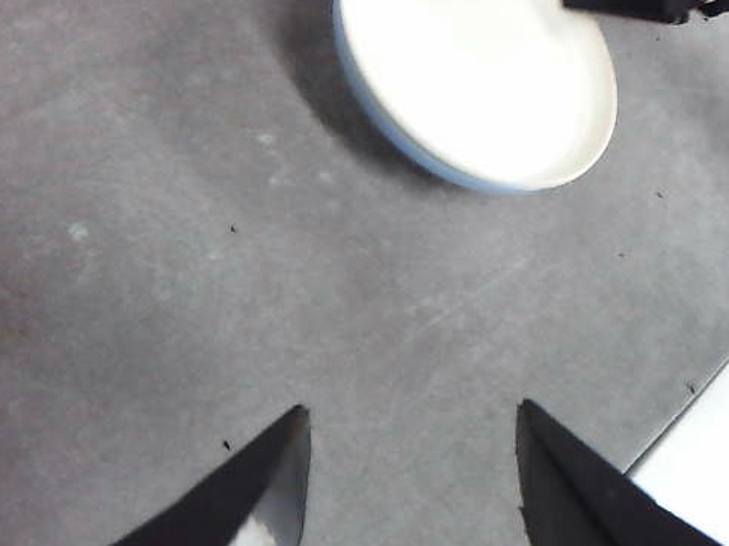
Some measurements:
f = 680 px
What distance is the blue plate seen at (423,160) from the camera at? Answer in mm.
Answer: 425
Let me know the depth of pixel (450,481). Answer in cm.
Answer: 38.6
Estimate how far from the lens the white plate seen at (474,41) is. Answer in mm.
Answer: 476
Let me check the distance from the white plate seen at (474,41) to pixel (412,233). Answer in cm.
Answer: 14.8
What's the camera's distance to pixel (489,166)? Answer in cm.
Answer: 44.0
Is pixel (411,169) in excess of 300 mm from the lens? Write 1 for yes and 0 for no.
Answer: 1
